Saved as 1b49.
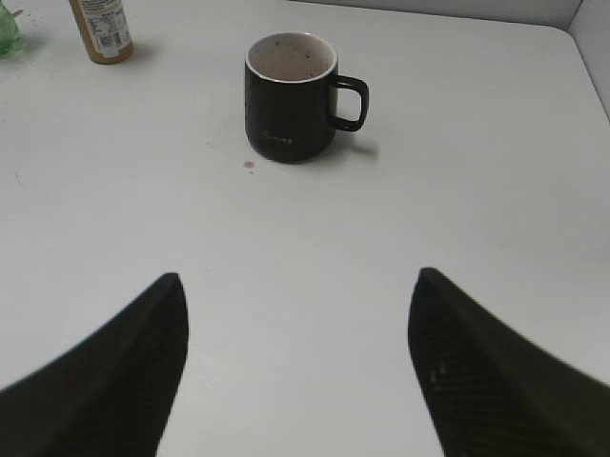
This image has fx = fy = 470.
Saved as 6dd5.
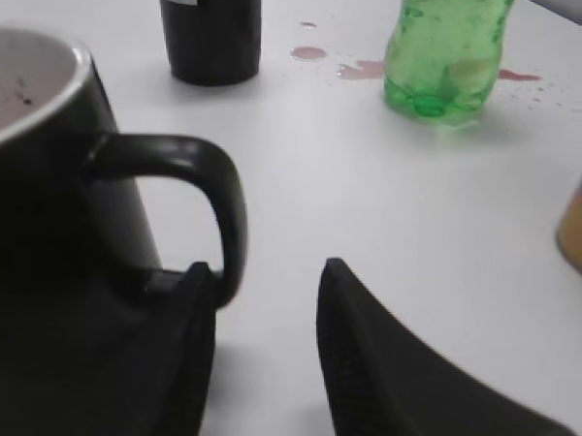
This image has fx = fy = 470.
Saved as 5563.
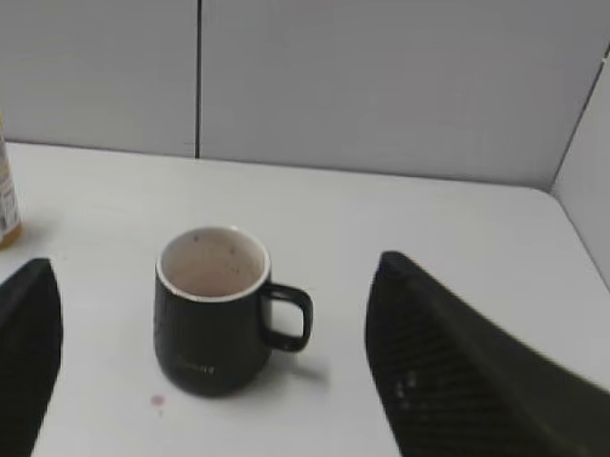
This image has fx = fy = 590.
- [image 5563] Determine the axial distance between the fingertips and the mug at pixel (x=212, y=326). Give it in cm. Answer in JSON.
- {"result_cm": 21.3}
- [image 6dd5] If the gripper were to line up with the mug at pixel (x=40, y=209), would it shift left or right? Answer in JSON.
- {"result": "left"}
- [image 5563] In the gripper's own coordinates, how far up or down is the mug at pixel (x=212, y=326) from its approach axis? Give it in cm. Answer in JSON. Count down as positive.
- {"down_cm": 17.4}
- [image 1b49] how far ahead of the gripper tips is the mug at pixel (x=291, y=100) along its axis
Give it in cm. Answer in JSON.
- {"result_cm": 29.2}
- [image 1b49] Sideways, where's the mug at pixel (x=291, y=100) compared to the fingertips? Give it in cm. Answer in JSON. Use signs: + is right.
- {"right_cm": -0.4}
